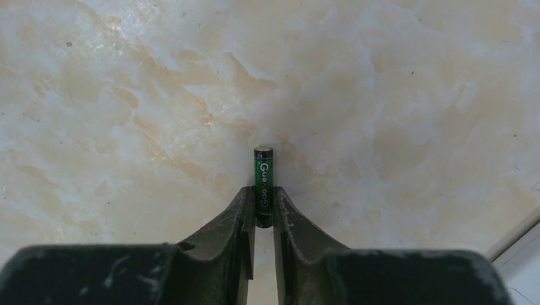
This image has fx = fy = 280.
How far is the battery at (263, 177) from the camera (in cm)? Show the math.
True size ~ 4.3 cm
Edges: (263, 146), (264, 227)
Size in the image = sqrt((264 - 263)**2 + (227 - 146)**2) = 81 px
Distance from the camera = focal length * true size / size in the image = 280 * 4.3 / 81 = 14.9 cm
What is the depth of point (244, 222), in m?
0.096
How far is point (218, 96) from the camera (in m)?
0.139
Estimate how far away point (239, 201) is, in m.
0.115
